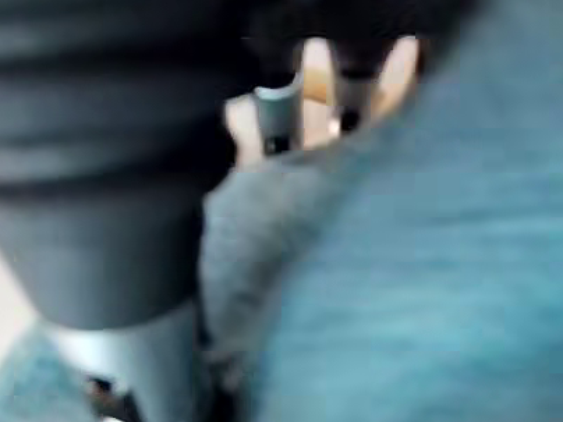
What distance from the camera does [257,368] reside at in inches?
2.90

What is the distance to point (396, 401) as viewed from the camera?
62 millimetres

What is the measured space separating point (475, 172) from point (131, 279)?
6.3cm

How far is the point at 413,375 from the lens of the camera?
2.49 inches

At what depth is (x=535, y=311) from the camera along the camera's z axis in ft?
0.206

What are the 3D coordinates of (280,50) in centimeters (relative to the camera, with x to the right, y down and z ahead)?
(0.0, -4.1, 11.5)

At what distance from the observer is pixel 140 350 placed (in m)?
0.065

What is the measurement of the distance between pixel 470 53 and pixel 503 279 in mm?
47

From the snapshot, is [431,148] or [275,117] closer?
[431,148]

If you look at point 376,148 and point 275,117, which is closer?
point 376,148

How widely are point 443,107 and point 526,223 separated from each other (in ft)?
0.090

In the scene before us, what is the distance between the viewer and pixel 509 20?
0.088 m

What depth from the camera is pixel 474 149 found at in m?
0.081

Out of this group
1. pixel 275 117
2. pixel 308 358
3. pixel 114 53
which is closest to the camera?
pixel 114 53

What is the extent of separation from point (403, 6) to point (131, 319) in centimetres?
7.9

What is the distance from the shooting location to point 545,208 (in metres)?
0.075

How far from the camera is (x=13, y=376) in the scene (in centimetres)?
11.6

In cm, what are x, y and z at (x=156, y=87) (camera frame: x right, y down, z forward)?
(-1.5, -1.5, 5.1)

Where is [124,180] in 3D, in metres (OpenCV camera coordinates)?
(-0.020, -0.004, 0.053)

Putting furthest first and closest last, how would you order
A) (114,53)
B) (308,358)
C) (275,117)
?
1. (275,117)
2. (308,358)
3. (114,53)

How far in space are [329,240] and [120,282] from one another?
0.124ft

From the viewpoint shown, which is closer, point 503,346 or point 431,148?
point 503,346

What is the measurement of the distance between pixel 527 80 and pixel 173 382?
8.6 centimetres
